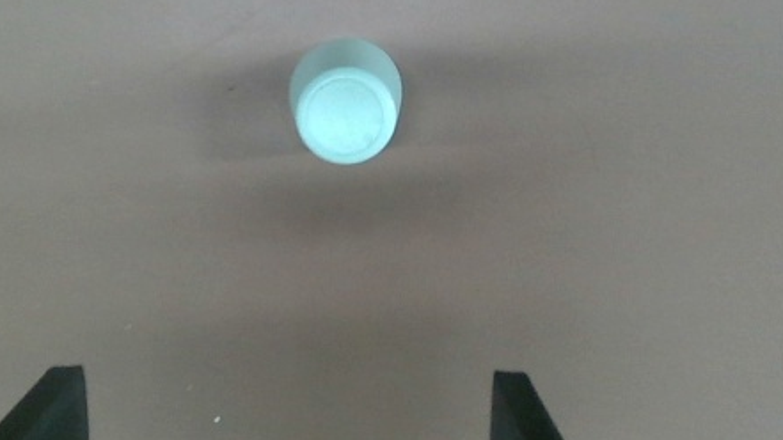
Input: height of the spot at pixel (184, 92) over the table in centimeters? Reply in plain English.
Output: Measured up from the table, the spot at pixel (184, 92) is at 0.0 centimeters.
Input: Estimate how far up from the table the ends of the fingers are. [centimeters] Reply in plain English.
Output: The tool tip's height over the table is 31.4 centimeters.
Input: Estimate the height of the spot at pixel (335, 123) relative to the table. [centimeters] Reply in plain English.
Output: Relative to the table, the height of the spot at pixel (335, 123) is 8.3 centimeters.
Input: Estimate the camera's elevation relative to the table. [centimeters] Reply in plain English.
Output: The camera is 45.8 centimeters above the table.
